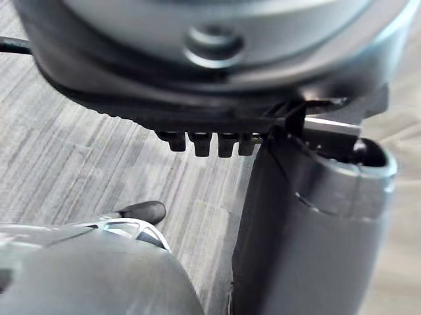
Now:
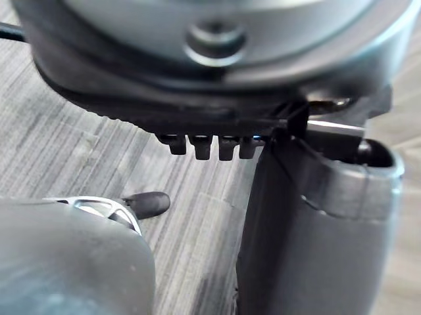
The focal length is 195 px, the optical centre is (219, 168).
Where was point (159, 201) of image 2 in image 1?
[154, 211]
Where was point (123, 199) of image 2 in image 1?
[118, 211]
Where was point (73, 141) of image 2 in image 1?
[65, 154]
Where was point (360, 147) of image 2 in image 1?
moved
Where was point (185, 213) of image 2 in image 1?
[182, 222]
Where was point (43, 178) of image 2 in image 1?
[35, 192]
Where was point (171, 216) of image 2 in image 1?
[167, 226]
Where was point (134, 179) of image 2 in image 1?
[128, 190]
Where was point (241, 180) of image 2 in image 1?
[237, 186]
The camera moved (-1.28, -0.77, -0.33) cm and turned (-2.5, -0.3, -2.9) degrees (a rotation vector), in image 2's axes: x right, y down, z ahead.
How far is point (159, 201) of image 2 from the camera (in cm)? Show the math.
In image 1: (154, 211)
Lens distortion: small
Without the rotation = (154, 211) rotated by (2.5, 0.3, 2.9) degrees = (154, 199)
Parallax in x = 154 - 159 = -5 px, too small to triangulate
Depth by eye ≈ 51.7 cm
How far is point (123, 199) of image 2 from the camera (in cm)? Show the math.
In image 1: (118, 211)
Lens distortion: small
Without the rotation = (118, 211) rotated by (2.5, 0.3, 2.9) degrees = (118, 197)
Parallax in x = 118 - 123 = -5 px, too small to triangulate
Depth by eye ≈ 49.8 cm
